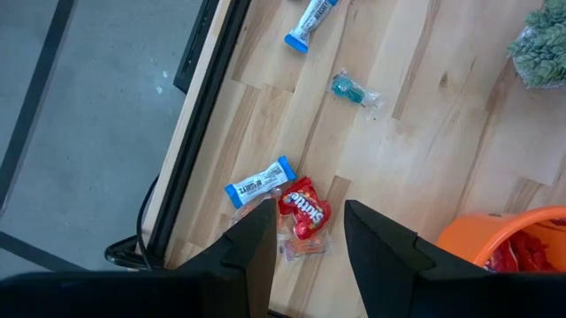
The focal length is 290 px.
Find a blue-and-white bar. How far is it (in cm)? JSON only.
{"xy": [257, 184], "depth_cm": 37.3}
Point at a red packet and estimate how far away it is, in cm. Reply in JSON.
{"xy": [304, 212], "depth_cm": 35.6}
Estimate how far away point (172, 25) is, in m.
1.243
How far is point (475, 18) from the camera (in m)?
0.366
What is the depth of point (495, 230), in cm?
24.7
